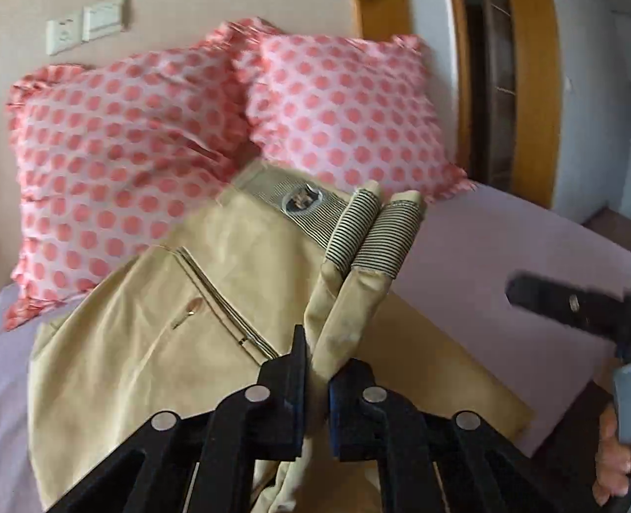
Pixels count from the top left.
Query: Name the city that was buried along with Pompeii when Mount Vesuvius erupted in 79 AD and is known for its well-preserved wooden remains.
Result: Herculaneum was buried along with Pompeii in that eruption.
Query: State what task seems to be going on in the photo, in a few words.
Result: Folding or handling a garment
Query: Can you see whether the lilac bed sheet located at (480, 260) or the point at (438, 63) is farther from the camera? Return JSON.
Result: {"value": "point at (438, 63)"}
Query: Work out how far the point at (464, 275) is from the camera's viewpoint. (Unit: millimeters) Return JSON.
Result: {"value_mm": 335}
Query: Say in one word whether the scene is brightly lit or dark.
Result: Bright
Query: How far would I have to move to get from the lilac bed sheet located at (480, 260) to the point at (491, 337) in a straight line? (Unit: millimeters) Return JSON.
Result: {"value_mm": 150}
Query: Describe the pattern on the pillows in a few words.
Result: Darker pink polka dots on pale pink
